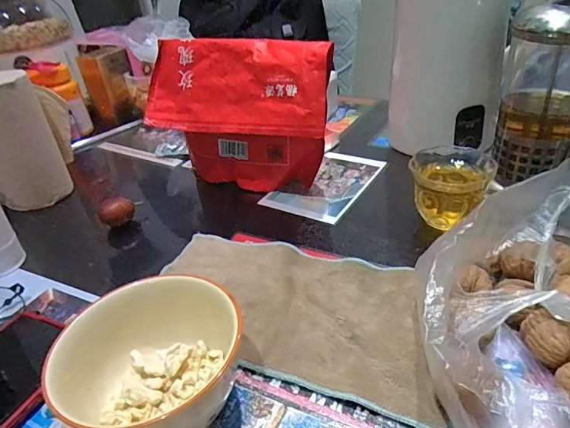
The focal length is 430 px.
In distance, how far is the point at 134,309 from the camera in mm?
306

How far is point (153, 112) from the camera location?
52.0 centimetres

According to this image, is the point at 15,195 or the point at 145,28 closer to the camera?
the point at 15,195

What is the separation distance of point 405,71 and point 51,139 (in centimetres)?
45.1

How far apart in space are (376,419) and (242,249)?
207 mm

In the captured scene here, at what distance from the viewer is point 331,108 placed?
718 millimetres

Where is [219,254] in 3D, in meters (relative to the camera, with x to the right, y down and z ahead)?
(-0.064, 0.040, 0.430)

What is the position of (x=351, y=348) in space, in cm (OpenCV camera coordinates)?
(5.0, 9.9, 31.7)

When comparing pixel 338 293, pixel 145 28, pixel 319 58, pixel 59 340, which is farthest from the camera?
pixel 145 28

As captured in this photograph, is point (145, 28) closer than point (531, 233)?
No

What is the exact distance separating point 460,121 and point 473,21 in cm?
11.2

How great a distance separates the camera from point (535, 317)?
28.9 centimetres

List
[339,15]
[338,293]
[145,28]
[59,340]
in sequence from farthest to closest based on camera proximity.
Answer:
[339,15] > [145,28] > [338,293] > [59,340]

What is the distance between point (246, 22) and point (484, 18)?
614 mm

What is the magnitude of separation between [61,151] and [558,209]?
0.562 metres

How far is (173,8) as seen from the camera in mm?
1209

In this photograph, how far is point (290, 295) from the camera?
0.368 metres

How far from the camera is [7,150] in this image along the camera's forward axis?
525mm

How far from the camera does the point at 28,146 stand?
535 millimetres

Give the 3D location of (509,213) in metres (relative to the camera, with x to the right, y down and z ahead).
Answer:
(0.162, 0.000, 0.304)

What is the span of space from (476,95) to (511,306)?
1.087ft

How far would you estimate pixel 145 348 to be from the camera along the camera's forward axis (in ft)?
1.053

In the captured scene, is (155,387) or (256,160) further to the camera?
(256,160)
